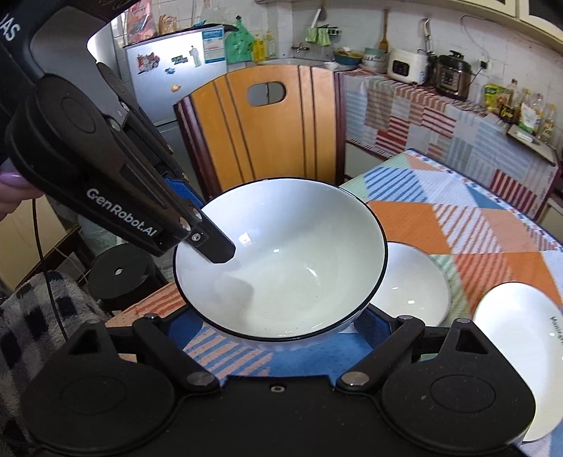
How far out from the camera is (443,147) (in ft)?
3.405

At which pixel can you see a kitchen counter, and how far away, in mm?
(439,105), 940 mm

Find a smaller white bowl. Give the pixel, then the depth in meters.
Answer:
(411, 285), 0.268 meters

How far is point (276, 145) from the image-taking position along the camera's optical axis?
56.1 centimetres

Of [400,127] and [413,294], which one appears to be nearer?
[413,294]

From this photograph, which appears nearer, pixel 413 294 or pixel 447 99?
pixel 413 294

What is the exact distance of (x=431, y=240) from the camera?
0.350m

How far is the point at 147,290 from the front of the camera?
747 mm

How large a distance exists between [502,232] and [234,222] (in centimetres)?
46.9

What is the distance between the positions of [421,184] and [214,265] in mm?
457

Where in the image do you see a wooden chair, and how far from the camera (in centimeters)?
(267, 123), 52.3 centimeters

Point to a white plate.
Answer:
[520, 351]

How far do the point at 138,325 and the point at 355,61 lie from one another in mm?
1869

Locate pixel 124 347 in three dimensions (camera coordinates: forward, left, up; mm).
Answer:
(77, 54, -36)

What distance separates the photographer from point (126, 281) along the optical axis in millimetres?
724

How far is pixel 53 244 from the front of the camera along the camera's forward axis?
0.799m

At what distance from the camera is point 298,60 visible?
1783 millimetres

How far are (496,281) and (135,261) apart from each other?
927 mm

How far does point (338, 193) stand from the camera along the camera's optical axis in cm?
15.9

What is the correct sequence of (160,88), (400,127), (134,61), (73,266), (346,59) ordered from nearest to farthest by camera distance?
(134,61)
(160,88)
(73,266)
(400,127)
(346,59)

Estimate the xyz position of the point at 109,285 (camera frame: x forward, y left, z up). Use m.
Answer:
(0.711, 0.531, -0.129)
